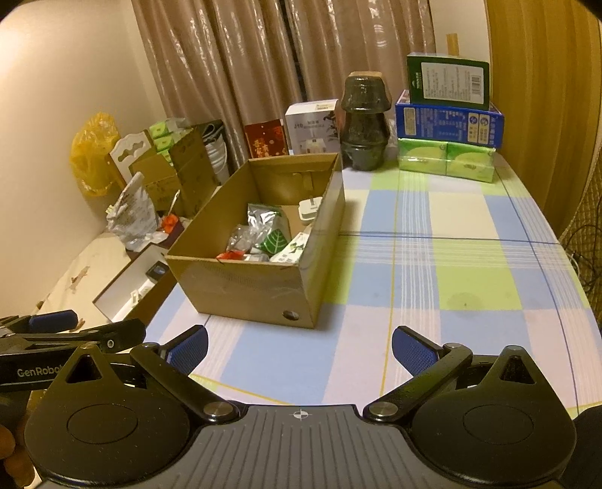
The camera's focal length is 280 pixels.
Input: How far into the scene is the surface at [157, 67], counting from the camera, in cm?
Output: Roughly 145.6 cm
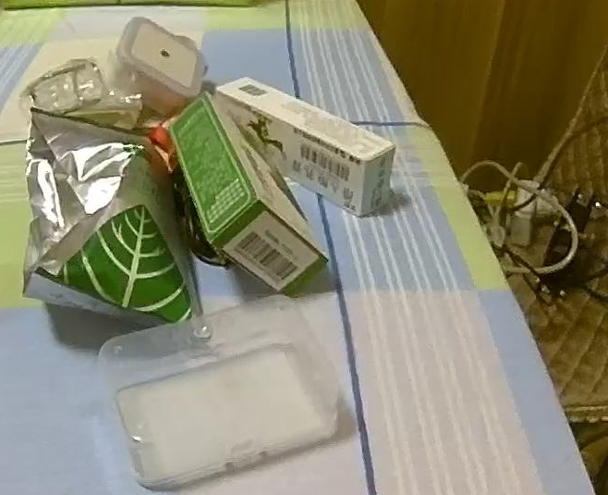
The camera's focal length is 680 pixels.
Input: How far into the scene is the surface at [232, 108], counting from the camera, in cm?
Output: Roughly 43.6 cm
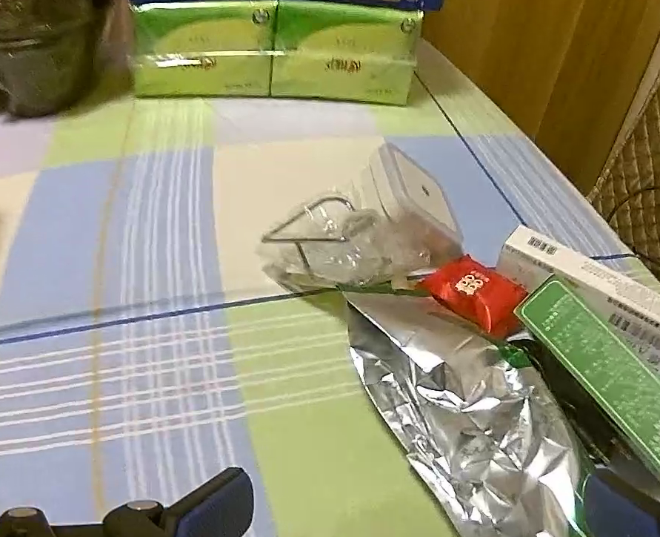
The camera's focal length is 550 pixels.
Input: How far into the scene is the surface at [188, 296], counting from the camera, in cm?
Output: Roughly 31.4 cm
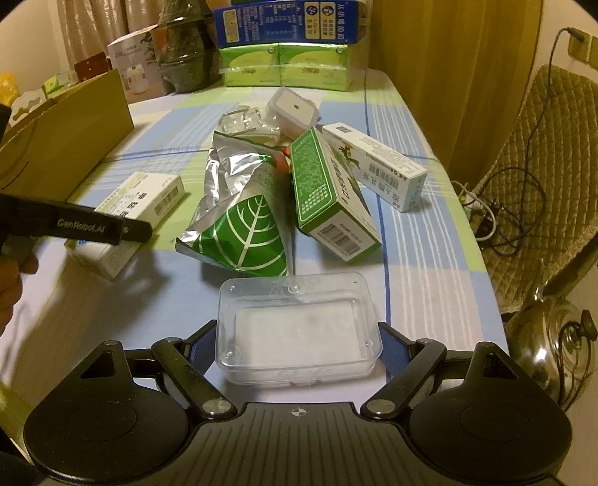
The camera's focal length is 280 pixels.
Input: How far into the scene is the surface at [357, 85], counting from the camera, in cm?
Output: Roughly 48.4 cm
